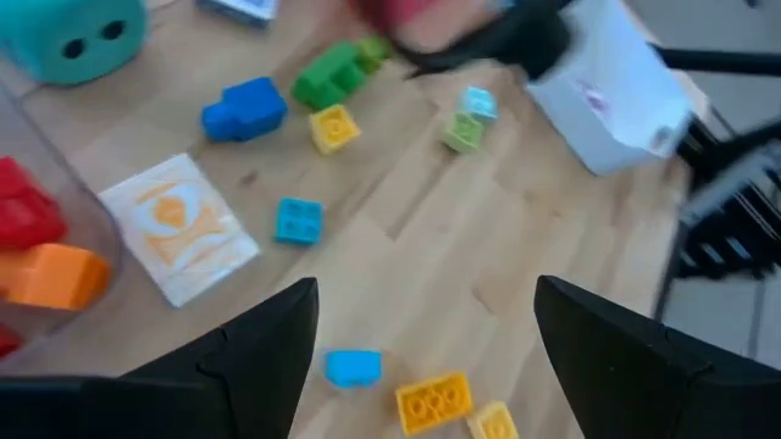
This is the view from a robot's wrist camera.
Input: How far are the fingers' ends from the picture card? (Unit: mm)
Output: 224 mm
